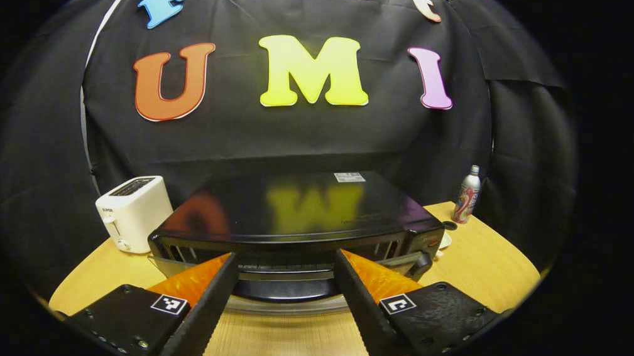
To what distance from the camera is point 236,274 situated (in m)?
0.126

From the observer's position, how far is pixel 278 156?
53.6 cm

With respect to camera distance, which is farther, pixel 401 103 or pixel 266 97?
pixel 401 103

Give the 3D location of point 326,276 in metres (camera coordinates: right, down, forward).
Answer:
(0.010, 0.089, 0.143)

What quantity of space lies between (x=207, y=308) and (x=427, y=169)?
2.508 feet

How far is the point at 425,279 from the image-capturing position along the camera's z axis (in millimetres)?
282

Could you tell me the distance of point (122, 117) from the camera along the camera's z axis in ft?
1.244

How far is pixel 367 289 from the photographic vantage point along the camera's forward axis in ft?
0.298

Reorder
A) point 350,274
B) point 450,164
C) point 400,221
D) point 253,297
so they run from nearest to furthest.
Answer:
1. point 350,274
2. point 253,297
3. point 400,221
4. point 450,164

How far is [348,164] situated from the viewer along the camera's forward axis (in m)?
0.586

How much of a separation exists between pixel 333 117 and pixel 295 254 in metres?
0.475

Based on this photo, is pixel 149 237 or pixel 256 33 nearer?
pixel 149 237

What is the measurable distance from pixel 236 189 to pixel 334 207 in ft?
0.462

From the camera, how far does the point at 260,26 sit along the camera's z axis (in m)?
0.426

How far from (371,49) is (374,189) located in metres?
0.565

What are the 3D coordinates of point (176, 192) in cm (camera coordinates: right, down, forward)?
(-41.5, 5.3, 49.3)

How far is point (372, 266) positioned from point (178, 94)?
62.8cm

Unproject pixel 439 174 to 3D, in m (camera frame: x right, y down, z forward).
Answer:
(0.485, -0.010, 0.685)

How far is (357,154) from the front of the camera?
0.586 meters

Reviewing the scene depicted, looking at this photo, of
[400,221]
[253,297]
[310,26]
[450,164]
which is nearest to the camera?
[253,297]

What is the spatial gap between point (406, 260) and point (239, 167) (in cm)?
48.6

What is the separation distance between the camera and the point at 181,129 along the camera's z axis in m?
0.453

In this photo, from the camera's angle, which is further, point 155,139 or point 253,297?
point 155,139
